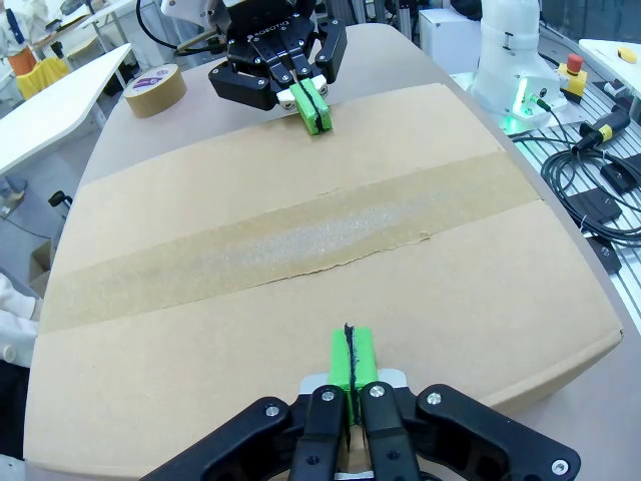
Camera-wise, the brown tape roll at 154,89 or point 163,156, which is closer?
Point 163,156

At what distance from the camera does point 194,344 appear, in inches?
6.4 inches

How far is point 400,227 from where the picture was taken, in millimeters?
197 millimeters

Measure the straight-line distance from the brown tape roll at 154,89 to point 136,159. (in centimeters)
13.6 centimeters

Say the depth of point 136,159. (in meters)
0.490 meters

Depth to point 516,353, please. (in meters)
0.140 meters

